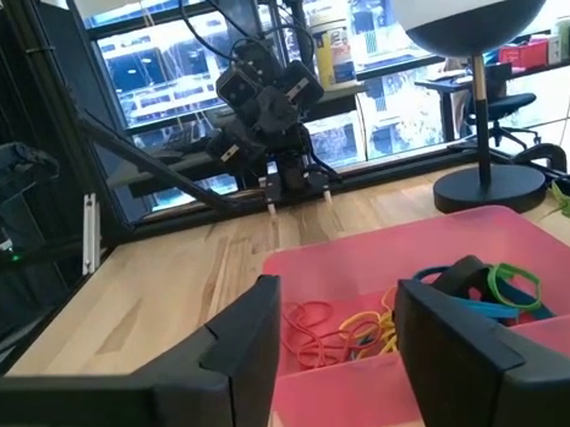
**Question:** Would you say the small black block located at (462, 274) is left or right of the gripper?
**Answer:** right

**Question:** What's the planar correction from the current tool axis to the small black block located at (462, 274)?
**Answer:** 13.3 cm right and 11.5 cm down

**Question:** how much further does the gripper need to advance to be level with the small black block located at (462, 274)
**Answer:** approx. 22.4 cm

